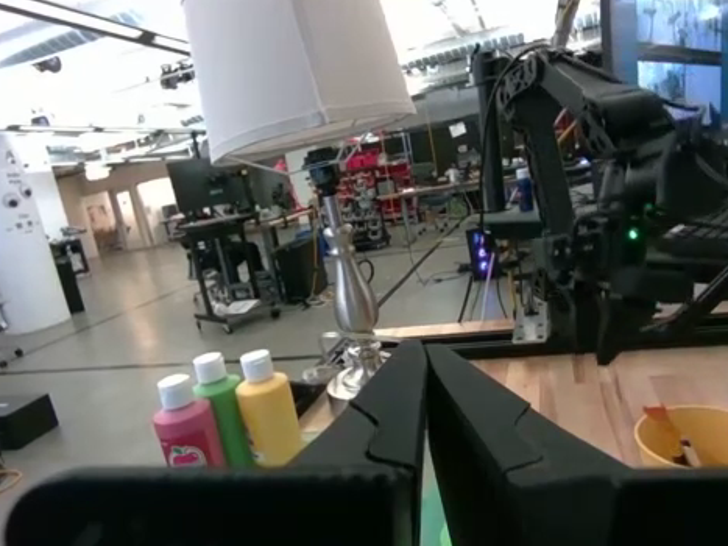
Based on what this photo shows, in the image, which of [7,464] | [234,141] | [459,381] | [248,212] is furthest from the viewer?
[248,212]

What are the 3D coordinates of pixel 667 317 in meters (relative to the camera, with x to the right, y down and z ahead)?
(0.357, 0.052, 0.579)

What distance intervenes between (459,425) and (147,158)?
215.70 inches

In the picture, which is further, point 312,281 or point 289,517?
point 312,281

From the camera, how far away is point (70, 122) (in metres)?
4.657

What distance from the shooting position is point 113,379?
120.41 inches

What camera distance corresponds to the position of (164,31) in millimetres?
3958

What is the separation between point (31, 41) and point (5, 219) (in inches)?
56.40

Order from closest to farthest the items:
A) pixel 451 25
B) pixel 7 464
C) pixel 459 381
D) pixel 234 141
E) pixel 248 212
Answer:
1. pixel 459 381
2. pixel 234 141
3. pixel 7 464
4. pixel 248 212
5. pixel 451 25

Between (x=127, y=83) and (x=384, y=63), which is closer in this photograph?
(x=384, y=63)

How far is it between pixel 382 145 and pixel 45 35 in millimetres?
2840

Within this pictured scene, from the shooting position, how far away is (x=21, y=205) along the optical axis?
13.841 ft

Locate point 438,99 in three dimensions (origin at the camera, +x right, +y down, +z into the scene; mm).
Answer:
(678, -1565, 4531)

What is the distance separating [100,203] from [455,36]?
3820 mm

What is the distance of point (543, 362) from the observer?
55.1 centimetres

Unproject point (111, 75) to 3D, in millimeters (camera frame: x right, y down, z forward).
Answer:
(-2306, -1803, 4650)

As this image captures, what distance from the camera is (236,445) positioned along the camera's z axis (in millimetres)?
467

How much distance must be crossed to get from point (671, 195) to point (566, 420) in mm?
211

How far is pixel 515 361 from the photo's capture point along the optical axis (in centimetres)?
57.4

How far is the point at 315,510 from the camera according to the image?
0.117ft

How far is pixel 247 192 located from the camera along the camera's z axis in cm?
360.1

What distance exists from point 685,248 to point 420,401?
2.398ft

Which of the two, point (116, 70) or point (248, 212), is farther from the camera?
point (116, 70)
